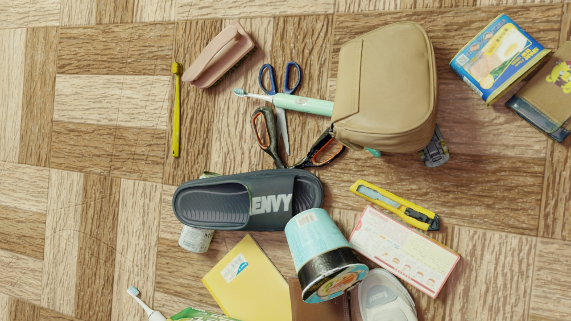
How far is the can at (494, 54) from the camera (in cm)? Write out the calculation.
Edges: (469, 86), (525, 31)
True size ≈ 11.2 cm
Apparent size = √((525 - 469)² + (86 - 31)²) = 78 px
Focal length ≈ 410 px
Distance from the camera = focal length × true size / apparent size = 410 × 11.2 / 78 = 58.9 cm
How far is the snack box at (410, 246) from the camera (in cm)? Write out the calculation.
Edges: (357, 222), (448, 277)
True size ≈ 16.8 cm
Apparent size = √((448 - 357)² + (277 - 222)²) = 106 px
Distance from the camera = focal length × true size / apparent size = 410 × 16.8 / 106 = 65.0 cm
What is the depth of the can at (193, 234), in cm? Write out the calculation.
Edges: (217, 173), (190, 251)
True size ≈ 15.6 cm
Apparent size = √((217 - 190)² + (251 - 173)²) = 83 px
Distance from the camera = focal length × true size / apparent size = 410 × 15.6 / 83 = 77.1 cm
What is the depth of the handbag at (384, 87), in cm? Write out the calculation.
Edges: (393, 23), (393, 153)
True size ≈ 19.1 cm
Apparent size = 153 - 23 = 130 px
Distance from the camera = focal length × true size / apparent size = 410 × 19.1 / 130 = 60.2 cm
